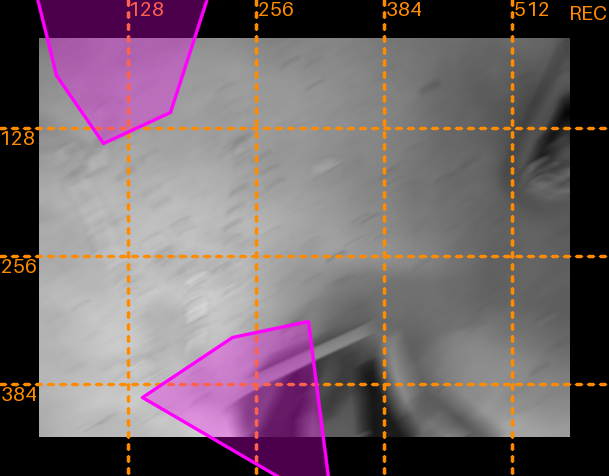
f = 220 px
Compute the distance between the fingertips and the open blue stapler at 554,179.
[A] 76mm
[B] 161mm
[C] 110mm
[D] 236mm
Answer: C
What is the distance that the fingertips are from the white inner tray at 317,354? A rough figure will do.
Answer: 11mm
